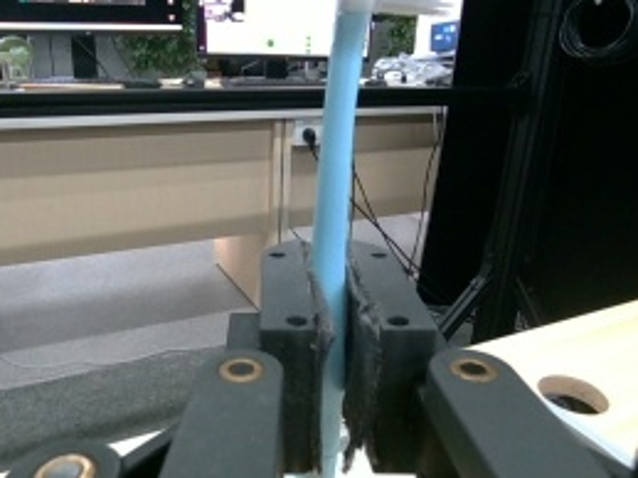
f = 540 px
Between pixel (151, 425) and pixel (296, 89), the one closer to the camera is pixel (296, 89).
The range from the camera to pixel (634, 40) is 4 feet.
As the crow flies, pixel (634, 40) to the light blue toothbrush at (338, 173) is 4 feet.
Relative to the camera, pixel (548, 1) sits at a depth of 4 feet.
